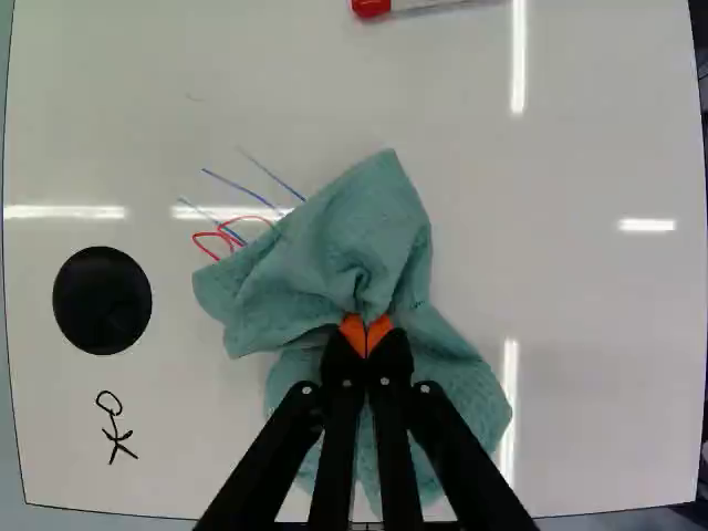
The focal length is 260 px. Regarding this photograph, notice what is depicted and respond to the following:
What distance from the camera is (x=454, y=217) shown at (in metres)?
0.212

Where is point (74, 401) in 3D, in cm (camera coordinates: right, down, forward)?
(-25.0, 10.9, 22.1)

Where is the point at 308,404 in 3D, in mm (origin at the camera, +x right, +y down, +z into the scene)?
(-25, 58, 119)

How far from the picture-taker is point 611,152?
208mm

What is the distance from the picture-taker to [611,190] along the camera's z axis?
209 millimetres

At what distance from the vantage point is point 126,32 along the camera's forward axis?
21.1 centimetres

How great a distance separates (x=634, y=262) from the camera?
0.209 metres

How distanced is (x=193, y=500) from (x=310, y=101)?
1.145ft

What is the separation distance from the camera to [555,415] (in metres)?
0.213

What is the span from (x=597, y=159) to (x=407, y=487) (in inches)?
10.51

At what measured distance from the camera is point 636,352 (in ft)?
0.690

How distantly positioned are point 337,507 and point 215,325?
182 millimetres

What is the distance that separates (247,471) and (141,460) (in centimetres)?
22.0

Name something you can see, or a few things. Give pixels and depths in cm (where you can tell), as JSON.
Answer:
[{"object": "towel", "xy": [360, 238]}, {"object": "red-capped marker", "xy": [373, 8]}, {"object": "black disc", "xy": [101, 301], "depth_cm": 21.7}, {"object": "black scribble", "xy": [115, 428], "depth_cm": 22.1}]

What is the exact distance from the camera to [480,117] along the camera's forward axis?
20.9 cm
